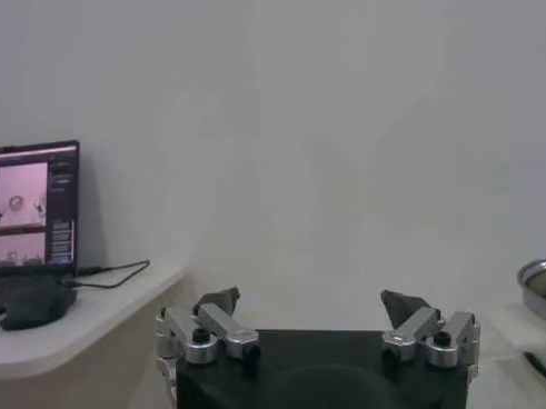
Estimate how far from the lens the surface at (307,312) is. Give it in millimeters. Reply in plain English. From the viewpoint of this photo, the surface at (307,312) is 665 mm away.
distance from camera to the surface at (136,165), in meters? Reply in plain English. The camera is separated from the surface at (136,165) by 0.708 m.
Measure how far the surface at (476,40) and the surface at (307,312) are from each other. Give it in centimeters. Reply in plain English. Straight-line distance, the surface at (476,40) to the surface at (307,312): 55.1 cm.
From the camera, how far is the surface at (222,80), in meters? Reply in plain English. The surface at (222,80) appears at a camera distance of 0.668 m.
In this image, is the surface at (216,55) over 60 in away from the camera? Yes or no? No
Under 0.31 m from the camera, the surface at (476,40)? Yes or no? No
